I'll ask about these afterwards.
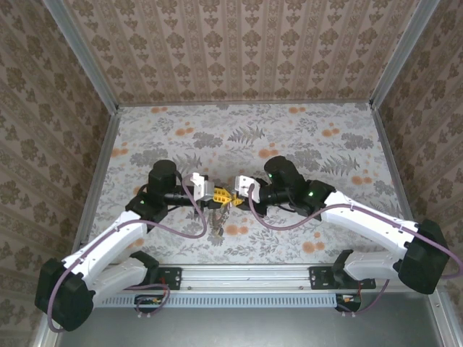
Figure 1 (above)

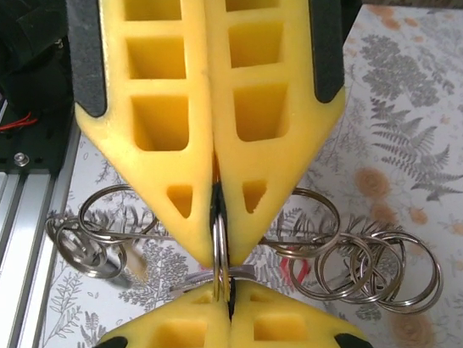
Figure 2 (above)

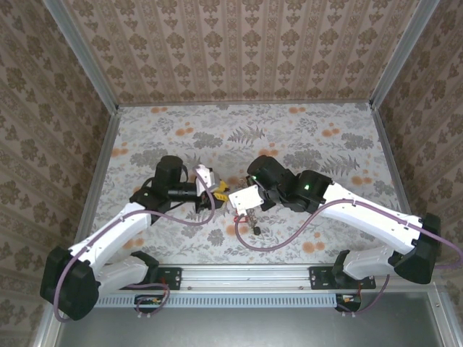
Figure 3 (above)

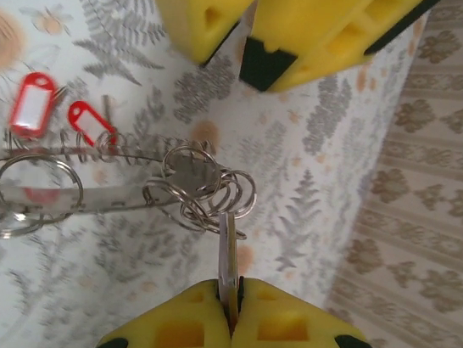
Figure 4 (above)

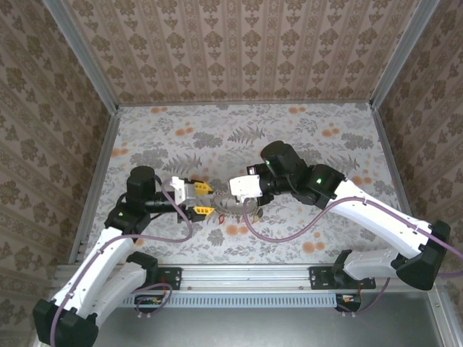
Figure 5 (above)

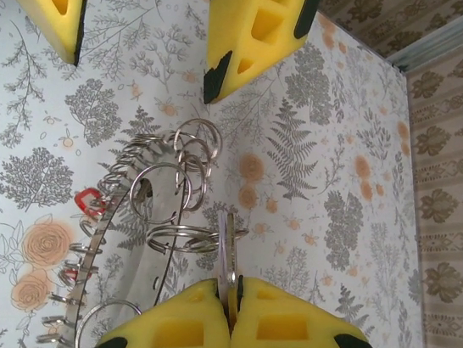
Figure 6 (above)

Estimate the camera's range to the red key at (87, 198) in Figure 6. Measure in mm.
approx. 320 millimetres
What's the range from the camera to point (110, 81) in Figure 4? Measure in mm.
approx. 267 millimetres
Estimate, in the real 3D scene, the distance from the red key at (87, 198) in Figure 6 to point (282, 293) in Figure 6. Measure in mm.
approx. 285 millimetres
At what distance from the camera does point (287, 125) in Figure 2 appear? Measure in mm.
approx. 64 millimetres
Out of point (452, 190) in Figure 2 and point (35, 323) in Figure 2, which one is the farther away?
point (452, 190) in Figure 2
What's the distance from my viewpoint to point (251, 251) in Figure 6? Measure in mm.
approx. 409 millimetres
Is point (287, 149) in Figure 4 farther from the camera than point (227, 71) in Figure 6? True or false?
true
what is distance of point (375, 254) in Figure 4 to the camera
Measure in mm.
approx. 614 millimetres
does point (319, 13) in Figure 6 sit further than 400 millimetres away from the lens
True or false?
true
